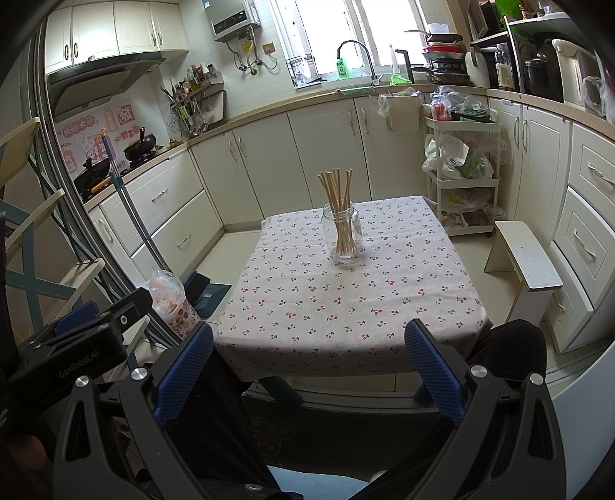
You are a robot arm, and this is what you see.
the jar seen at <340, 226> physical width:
0.08 m
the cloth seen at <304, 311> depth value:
0.44 m
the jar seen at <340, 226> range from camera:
0.49 m
